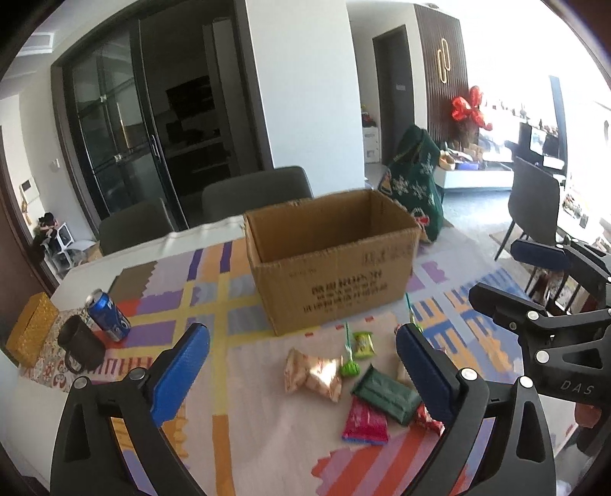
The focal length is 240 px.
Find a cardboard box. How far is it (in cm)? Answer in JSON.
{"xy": [332, 257], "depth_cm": 27.4}
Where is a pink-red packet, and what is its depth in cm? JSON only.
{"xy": [366, 424], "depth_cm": 21.6}
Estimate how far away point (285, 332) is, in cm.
34.9
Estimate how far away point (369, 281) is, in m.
0.320
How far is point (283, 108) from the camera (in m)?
1.151
